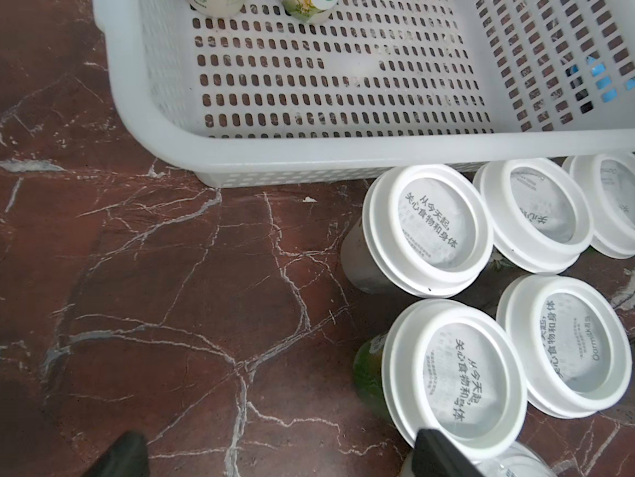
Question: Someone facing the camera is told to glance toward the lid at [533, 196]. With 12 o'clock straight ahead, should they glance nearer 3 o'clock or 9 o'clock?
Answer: 9 o'clock

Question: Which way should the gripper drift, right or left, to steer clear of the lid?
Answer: Left

